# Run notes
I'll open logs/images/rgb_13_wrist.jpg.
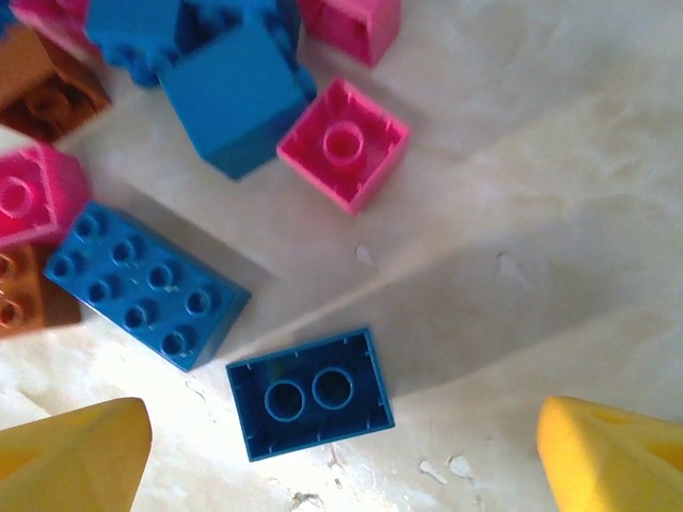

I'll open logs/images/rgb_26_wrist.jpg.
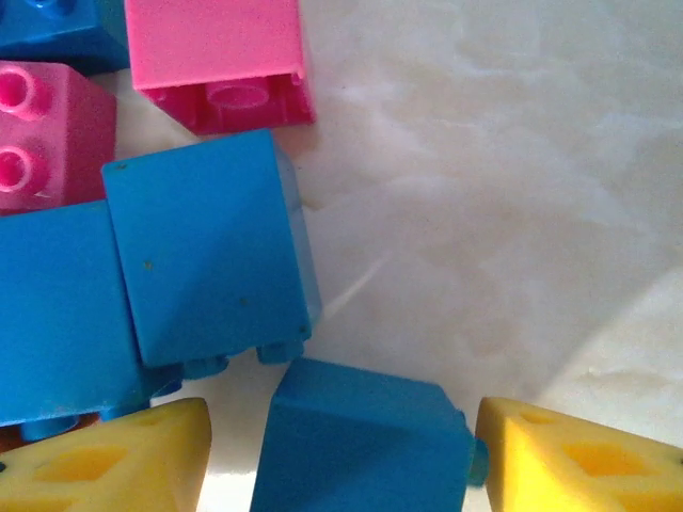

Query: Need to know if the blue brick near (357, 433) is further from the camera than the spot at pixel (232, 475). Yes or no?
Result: No
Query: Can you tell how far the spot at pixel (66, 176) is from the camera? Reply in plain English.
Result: That's 9.0 cm.
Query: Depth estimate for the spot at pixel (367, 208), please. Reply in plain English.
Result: Roughly 10.7 cm.
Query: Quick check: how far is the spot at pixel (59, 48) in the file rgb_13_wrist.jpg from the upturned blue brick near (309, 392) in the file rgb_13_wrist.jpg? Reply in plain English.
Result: 15.1 cm
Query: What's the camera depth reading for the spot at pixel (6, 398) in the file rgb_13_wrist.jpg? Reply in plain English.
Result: I'd estimate 16.5 cm.
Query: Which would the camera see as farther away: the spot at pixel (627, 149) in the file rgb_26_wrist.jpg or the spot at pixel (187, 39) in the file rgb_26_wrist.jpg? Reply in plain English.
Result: The spot at pixel (627, 149) in the file rgb_26_wrist.jpg.
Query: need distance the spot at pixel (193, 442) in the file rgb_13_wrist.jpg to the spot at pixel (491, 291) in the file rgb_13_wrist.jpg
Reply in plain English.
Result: roughly 12.4 cm
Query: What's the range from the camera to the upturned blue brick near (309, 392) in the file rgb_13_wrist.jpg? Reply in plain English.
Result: It's roughly 13.8 cm from the lens.
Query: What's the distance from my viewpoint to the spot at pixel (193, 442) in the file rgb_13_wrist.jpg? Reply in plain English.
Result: I'd say 15.7 cm.
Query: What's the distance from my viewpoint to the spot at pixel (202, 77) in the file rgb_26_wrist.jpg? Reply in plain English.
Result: Looks like 7.5 cm.
